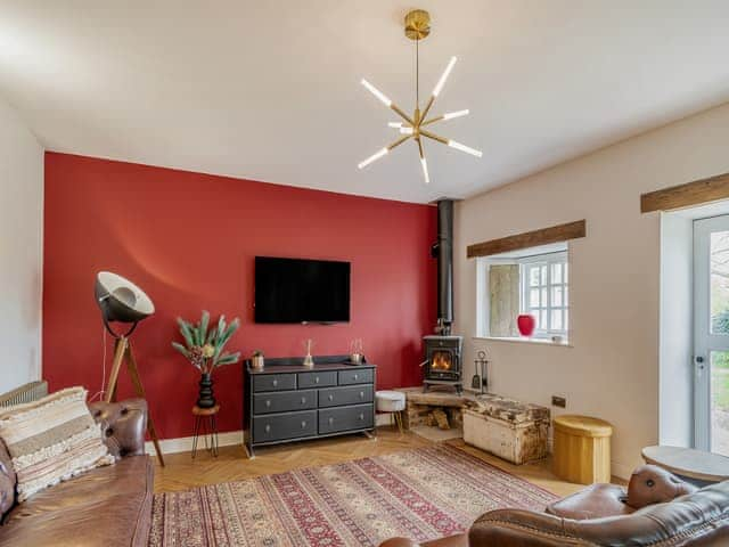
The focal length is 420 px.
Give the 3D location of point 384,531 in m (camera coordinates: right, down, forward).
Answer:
(0.12, 1.57, 2.58)

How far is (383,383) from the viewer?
507 centimetres

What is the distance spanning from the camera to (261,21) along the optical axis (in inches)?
78.4

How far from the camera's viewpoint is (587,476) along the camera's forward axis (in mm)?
3227

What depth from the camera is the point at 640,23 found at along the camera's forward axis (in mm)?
1990

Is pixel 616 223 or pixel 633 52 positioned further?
pixel 616 223

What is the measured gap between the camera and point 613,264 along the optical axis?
138 inches

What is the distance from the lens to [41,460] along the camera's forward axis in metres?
2.12

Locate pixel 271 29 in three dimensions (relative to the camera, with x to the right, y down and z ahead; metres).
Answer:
(-0.45, -1.18, 2.05)

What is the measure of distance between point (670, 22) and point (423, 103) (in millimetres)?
1336

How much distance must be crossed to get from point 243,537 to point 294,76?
2.73 m

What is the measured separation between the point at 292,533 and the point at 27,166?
3.30 m

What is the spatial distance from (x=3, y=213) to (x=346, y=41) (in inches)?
98.7

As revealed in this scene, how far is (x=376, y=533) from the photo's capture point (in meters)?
2.56

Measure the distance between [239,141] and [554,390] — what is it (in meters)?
3.58

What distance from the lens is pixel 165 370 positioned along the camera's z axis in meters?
4.03

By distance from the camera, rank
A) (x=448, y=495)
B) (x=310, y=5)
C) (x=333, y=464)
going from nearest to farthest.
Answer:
(x=310, y=5)
(x=448, y=495)
(x=333, y=464)

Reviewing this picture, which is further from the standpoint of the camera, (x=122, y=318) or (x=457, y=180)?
(x=457, y=180)

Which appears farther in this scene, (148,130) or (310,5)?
(148,130)

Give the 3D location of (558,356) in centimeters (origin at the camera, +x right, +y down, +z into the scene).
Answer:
(182, 77, 396)

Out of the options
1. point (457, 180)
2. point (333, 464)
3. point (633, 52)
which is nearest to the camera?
point (633, 52)

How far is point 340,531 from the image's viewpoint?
2.58m

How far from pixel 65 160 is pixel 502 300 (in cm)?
469
